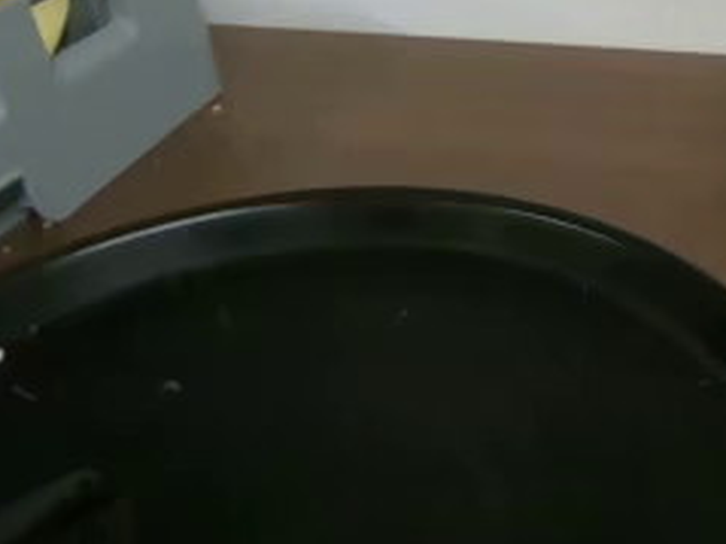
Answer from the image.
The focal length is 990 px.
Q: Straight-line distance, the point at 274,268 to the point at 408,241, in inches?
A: 2 in
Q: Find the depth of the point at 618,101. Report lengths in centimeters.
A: 54 cm
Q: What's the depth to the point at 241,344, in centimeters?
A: 40 cm
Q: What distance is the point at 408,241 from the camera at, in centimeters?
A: 44 cm
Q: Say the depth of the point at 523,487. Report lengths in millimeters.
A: 315 mm
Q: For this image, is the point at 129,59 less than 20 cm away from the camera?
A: nope
